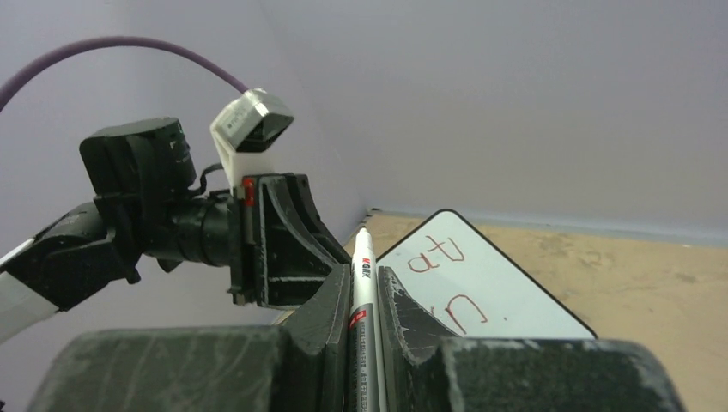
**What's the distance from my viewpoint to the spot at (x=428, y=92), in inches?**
Depth: 29.0 in.

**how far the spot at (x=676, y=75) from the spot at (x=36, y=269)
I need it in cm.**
Around 72.7 cm.

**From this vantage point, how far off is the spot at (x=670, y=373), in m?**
Estimated at 0.458 m.

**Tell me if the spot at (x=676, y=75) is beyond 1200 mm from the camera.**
no

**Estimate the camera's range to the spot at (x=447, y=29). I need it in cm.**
Maybe 63.0 cm.

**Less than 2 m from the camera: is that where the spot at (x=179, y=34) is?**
yes

